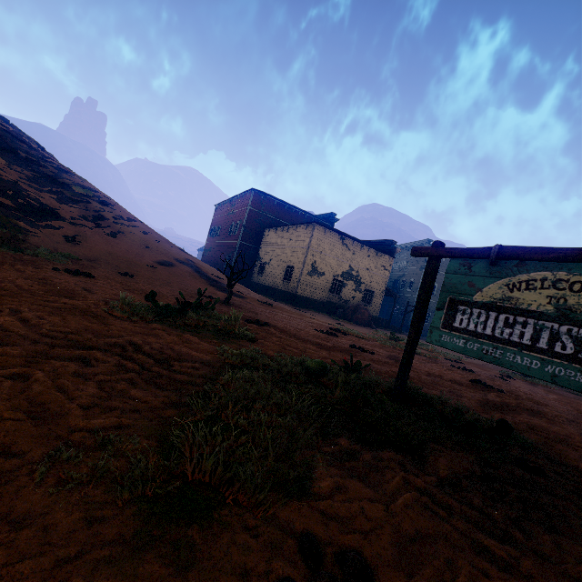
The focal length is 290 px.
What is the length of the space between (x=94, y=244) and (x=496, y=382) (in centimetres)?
1663

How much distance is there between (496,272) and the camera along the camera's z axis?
3270 mm

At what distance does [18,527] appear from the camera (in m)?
1.05

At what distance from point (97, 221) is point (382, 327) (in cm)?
2487

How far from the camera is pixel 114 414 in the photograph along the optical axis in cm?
187

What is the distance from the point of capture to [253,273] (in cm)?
3272

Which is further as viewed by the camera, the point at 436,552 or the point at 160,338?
the point at 160,338

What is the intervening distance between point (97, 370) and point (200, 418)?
1.04 m

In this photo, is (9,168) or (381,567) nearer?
(381,567)

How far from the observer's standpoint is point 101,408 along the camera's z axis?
1.92 m

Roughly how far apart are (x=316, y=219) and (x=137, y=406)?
122 feet

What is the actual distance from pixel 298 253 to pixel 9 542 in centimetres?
2466

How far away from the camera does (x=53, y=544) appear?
1009 millimetres

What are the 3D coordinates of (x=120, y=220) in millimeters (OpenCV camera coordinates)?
(-10309, -4261, 17594)

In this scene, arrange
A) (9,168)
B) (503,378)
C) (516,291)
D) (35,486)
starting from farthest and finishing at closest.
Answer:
(9,168) → (503,378) → (516,291) → (35,486)

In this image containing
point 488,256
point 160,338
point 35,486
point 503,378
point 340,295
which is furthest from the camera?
point 340,295

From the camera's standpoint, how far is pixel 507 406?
19.7 feet

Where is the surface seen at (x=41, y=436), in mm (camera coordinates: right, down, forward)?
(-1300, 760, 1516)

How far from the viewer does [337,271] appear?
1023 inches

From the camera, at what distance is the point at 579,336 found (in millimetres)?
2574

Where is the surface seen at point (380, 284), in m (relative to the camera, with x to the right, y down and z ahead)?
(8.87, -0.68, 28.81)

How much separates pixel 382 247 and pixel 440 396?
1112 inches

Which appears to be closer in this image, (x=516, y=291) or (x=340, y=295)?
(x=516, y=291)
